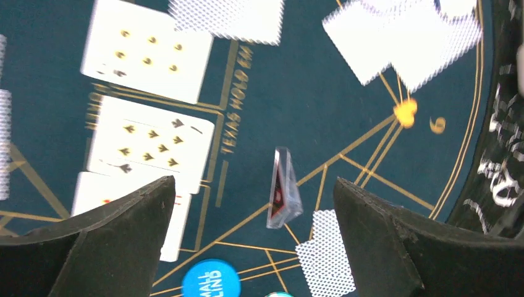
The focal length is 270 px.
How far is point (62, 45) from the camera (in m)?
0.206
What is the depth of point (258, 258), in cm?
24.0
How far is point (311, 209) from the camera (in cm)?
24.1
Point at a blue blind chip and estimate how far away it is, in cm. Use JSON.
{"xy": [211, 280], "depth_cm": 23.1}
